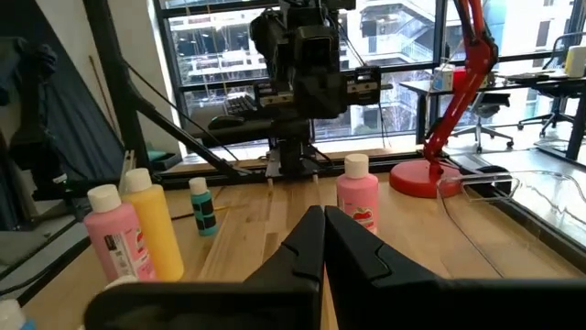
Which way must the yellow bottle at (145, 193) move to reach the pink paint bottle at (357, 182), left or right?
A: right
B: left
A
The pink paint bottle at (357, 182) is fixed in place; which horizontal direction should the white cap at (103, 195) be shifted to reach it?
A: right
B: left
A
